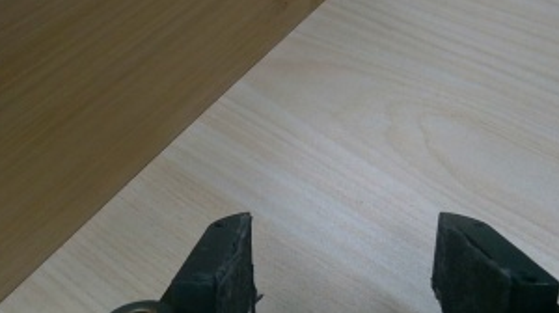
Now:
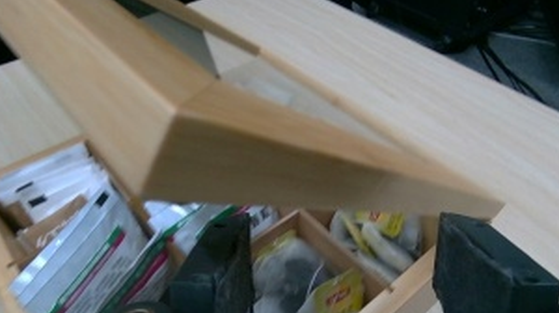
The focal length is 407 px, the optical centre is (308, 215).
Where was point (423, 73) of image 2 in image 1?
out of view
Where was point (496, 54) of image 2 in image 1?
out of view
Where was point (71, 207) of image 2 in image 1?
out of view
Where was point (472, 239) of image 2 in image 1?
on the gripper
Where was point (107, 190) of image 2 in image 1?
out of view
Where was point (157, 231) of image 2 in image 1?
out of view
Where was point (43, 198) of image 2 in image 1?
out of view
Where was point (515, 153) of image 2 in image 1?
out of view
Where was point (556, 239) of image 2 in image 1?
out of view
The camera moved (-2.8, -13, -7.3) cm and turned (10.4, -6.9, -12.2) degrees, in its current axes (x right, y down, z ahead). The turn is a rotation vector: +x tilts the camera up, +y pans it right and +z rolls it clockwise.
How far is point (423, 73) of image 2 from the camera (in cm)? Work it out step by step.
In image 1: out of view, so can't triangulate
Depth by eye: about 47.1 cm
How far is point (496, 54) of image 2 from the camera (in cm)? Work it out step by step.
In image 1: out of view, so can't triangulate
Depth by eye: about 170.7 cm
